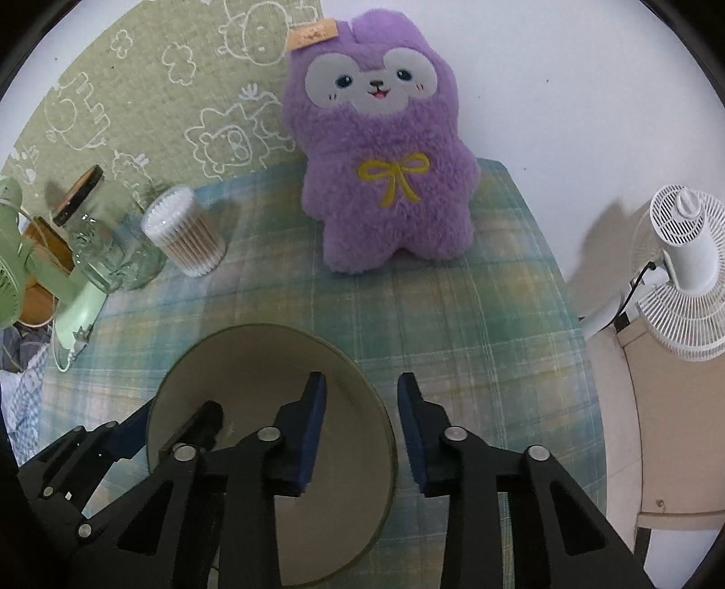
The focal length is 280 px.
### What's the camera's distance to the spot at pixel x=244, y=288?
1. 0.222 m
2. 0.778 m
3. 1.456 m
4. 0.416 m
1

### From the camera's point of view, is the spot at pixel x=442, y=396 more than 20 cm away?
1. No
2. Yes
1

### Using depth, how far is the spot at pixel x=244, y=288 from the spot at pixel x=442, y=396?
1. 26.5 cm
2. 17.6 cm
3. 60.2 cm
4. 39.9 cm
2

